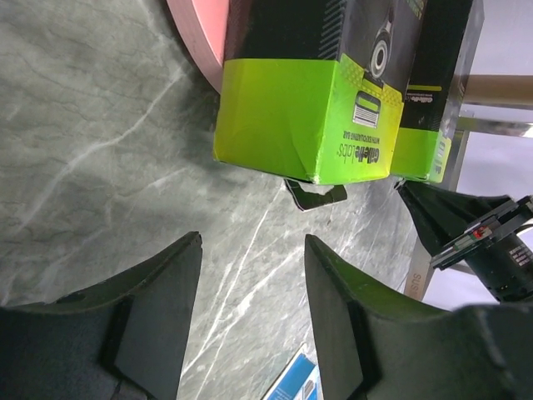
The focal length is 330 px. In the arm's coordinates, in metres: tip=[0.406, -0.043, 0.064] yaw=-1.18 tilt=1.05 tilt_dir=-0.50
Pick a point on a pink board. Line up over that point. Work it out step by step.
Pink board: at (201, 20)
Spot straight below the gripper: (176, 216)
Gap right in the image ≈ -0.005 m, after correcting for the viewing angle (in raw pixels, the point is right of the landing spot)
Gap up in the image ≈ 0.092 m
Image right, in the arm's axes = (cos(yaw), sin(yaw)) = (cos(-1.18), sin(-1.18)) = (0.381, -0.925)
Image up, in the arm's axes = (-sin(yaw), cos(yaw)) = (0.925, 0.381)
Move = gap right × image right + gap up × image up = -0.005 × (0.381, -0.925) + 0.092 × (0.925, 0.381) = (0.083, 0.040) m
Target = tip + move = (0.406, -0.043) + (0.083, 0.040) = (0.489, -0.003) m
Distance to move = √(0.083² + 0.040²) = 0.092 m
Lined up before the move (within 0.02 m)? 0.092 ≥ 0.02, so no
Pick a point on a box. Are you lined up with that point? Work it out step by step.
Box: at (317, 71)
Spot straight below the gripper: (176, 216)
Gap right in the image ≈ 0.005 m
Gap up in the image ≈ 0.072 m
Image right, in the arm's axes = (cos(yaw), sin(yaw)) = (cos(-1.18), sin(-1.18)) = (0.381, -0.925)
Image up, in the arm's axes = (-sin(yaw), cos(yaw)) = (0.925, 0.381)
Move = gap right × image right + gap up × image up = 0.005 × (0.381, -0.925) + 0.072 × (0.925, 0.381) = (0.069, 0.023) m
Target = tip + move = (0.406, -0.043) + (0.069, 0.023) = (0.475, -0.020) m
Distance to move = √(0.069² + 0.023²) = 0.073 m
Lined up (within 0.02 m)? 0.073 ≥ 0.02, so no
